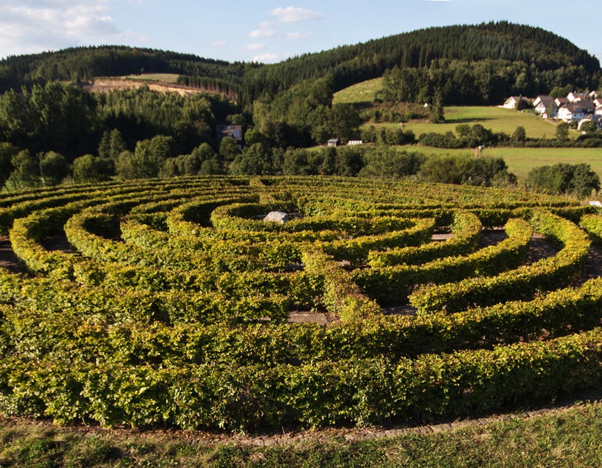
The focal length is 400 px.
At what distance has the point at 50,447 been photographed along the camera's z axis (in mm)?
9648

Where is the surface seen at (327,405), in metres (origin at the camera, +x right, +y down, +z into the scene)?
(0.69, 4.49, 10.36)

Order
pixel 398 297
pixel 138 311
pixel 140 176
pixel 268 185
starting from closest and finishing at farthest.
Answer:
pixel 138 311, pixel 398 297, pixel 268 185, pixel 140 176

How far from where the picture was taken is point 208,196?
3195 cm

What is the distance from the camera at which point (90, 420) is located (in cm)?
1095

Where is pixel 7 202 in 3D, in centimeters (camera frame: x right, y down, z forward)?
(-2230, -240, 3002)

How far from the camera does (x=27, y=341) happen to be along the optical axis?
12711 millimetres

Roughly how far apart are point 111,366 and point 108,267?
23.4ft

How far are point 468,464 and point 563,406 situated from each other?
4.64 metres

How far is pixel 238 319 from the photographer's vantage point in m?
14.5

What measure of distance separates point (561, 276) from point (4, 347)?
21.7m

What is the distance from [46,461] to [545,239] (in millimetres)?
29172

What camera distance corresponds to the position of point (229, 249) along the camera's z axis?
19.8 m

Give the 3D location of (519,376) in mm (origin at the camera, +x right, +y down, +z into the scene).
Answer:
(6063, 3961, 10945)

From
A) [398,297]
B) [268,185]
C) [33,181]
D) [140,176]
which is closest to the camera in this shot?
[398,297]

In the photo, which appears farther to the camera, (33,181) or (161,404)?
(33,181)

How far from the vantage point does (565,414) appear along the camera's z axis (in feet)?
35.1

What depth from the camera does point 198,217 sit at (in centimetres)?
2855

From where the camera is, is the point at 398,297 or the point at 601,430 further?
the point at 398,297

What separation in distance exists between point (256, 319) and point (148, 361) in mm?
4331

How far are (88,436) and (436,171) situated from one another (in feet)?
207

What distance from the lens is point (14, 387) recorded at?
10.7 m

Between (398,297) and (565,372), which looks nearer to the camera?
(565,372)
